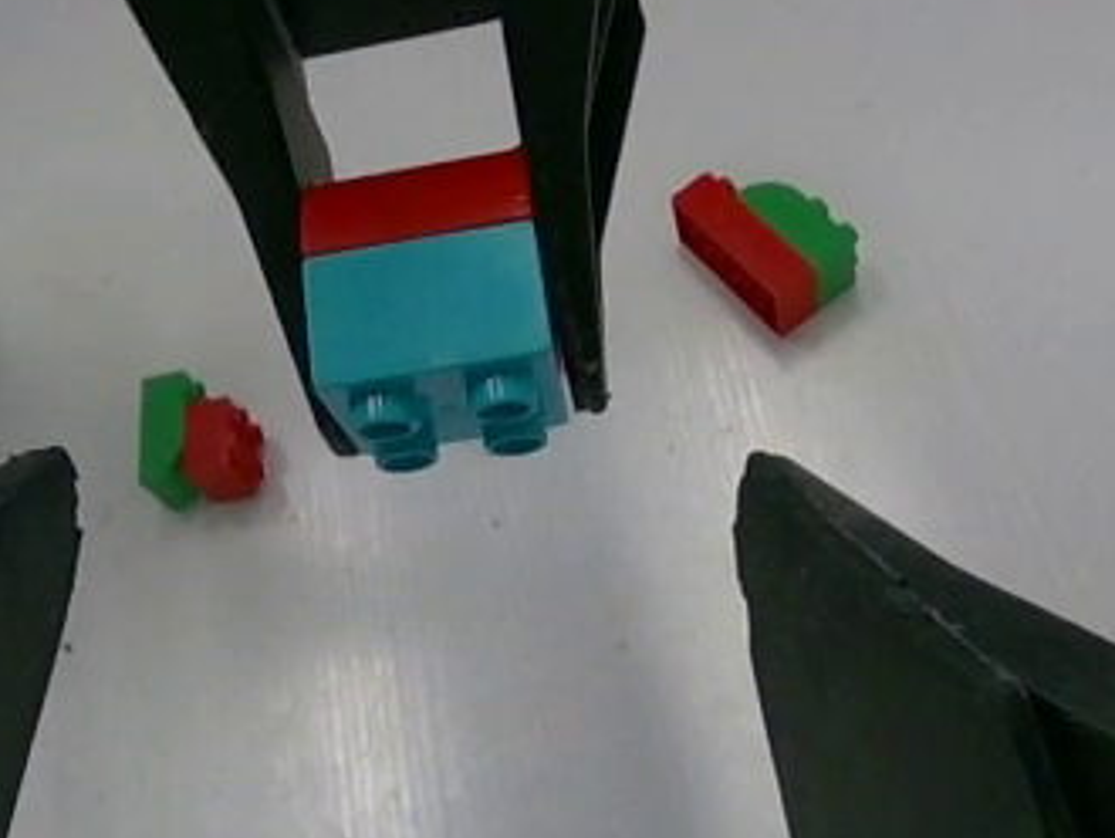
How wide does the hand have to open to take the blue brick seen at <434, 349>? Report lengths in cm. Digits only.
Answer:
3.1
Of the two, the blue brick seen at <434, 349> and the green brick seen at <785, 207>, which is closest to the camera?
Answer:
blue brick
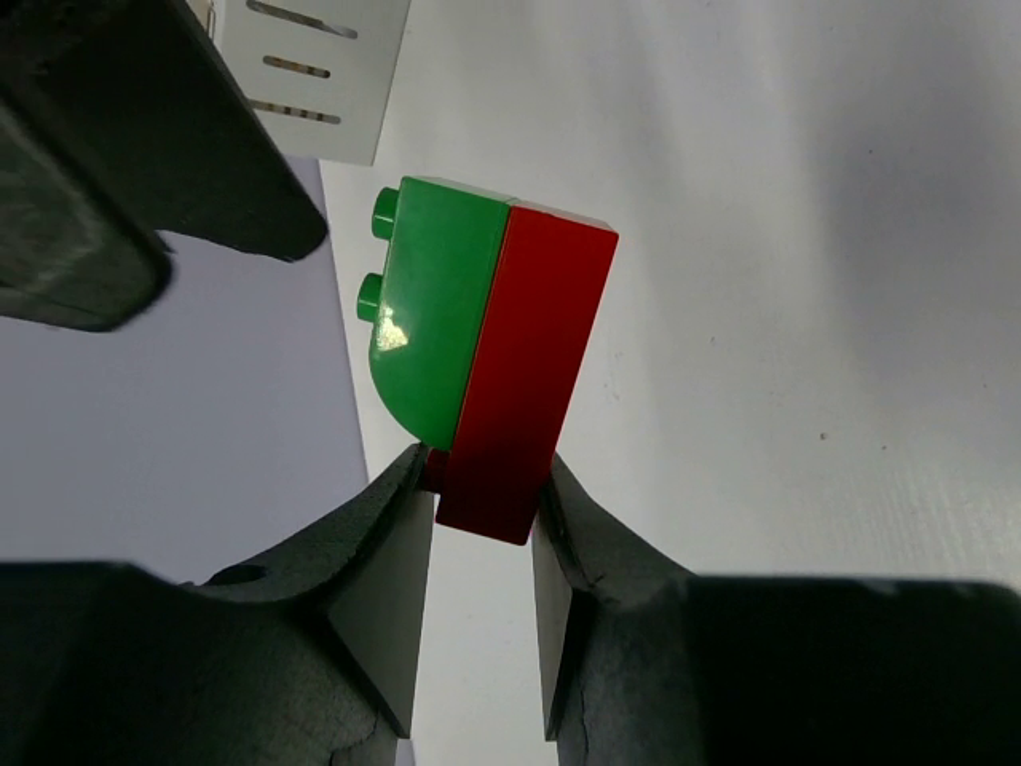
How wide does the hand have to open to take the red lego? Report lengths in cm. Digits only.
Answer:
1.9
